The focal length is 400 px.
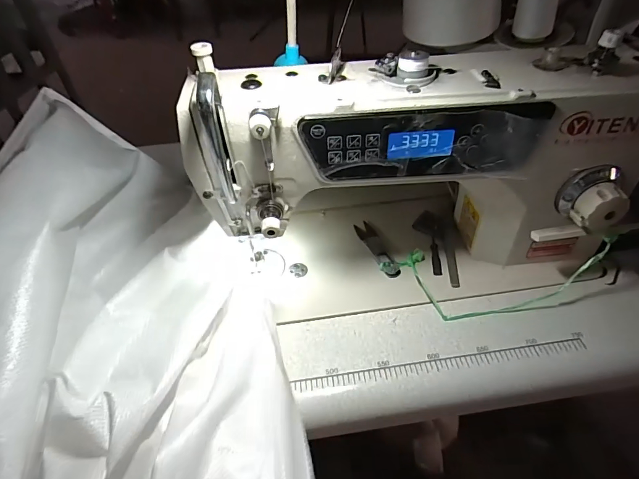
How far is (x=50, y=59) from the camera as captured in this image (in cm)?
160.9

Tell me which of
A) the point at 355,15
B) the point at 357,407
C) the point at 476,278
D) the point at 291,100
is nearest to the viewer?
the point at 291,100

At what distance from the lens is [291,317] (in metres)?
0.426

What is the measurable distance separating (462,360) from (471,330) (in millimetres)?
36

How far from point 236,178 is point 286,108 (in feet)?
0.249

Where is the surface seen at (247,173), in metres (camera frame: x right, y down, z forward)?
(-0.061, -0.057, 0.347)

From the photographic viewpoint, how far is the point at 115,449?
28.7cm

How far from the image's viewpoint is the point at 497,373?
0.366m

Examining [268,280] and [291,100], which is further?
[268,280]

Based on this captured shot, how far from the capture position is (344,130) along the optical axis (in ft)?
1.051

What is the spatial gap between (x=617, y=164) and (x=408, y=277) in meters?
0.231

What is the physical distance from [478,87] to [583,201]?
0.155 meters

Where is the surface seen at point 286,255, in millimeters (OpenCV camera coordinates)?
(-40, 19, 490)

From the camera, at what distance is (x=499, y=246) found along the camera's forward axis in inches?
17.22

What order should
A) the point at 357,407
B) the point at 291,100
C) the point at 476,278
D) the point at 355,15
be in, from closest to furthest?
the point at 291,100, the point at 357,407, the point at 476,278, the point at 355,15

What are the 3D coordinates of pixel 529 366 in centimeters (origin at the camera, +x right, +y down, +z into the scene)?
(19.8, 12.1, 36.7)

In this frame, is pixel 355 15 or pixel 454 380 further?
pixel 355 15

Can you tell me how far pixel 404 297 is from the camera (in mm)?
431

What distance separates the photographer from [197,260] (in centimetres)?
44.9

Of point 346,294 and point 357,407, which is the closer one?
point 357,407

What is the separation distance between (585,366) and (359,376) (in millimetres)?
214

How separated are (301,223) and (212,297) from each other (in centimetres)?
17.2

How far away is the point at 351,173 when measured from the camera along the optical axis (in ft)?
1.139
